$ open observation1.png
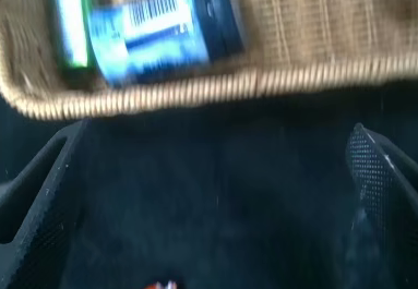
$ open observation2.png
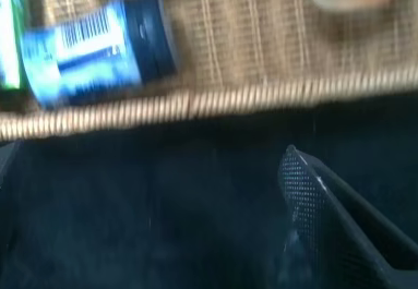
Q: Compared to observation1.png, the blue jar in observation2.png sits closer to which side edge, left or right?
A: left
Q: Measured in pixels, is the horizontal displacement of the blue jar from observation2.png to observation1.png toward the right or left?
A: right
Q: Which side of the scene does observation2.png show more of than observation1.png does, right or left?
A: right
